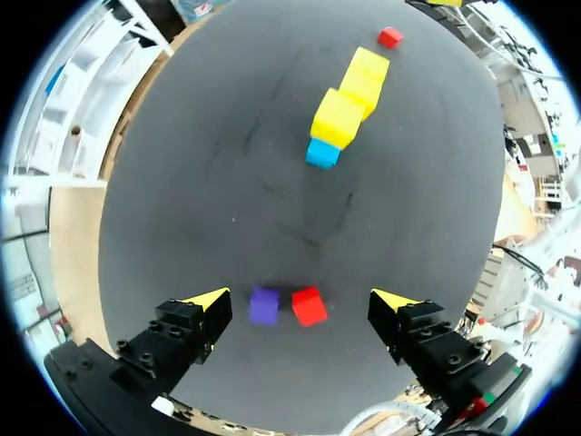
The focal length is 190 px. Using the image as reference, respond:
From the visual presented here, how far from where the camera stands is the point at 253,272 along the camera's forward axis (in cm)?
20.9

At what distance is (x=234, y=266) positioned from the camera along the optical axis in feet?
0.681

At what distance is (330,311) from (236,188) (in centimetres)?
18.4

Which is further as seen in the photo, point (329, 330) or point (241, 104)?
point (329, 330)

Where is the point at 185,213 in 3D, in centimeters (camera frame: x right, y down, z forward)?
(-13.5, -1.0, 19.9)

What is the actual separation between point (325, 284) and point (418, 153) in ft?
0.683

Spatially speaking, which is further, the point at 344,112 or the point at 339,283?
the point at 339,283

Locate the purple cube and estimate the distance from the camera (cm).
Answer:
(265, 306), 18.3 cm

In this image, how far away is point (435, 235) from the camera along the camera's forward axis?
0.218m

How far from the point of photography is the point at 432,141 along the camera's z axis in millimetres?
208

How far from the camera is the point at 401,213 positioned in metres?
0.213

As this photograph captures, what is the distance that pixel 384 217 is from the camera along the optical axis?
21.2 cm

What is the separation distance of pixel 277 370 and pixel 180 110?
394mm

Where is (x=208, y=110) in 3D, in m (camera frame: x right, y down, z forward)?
(-0.114, -0.140, 0.190)

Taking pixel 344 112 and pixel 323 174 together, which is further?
pixel 323 174

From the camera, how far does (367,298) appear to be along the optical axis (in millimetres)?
219

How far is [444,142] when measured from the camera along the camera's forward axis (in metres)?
0.209

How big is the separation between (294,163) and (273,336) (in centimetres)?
21.7
